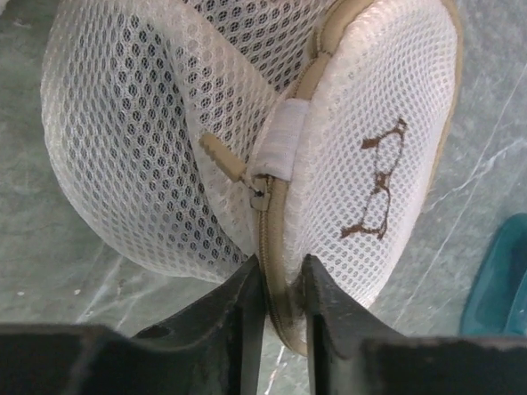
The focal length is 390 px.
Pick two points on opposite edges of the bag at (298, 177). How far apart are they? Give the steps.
Real size ≈ 16.8 cm
Edges: (57, 177), (431, 177)
Apparent size = 431 - 57 = 374 px
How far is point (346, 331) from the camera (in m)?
0.077
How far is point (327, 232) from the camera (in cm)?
14.9
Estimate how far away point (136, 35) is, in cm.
11.8
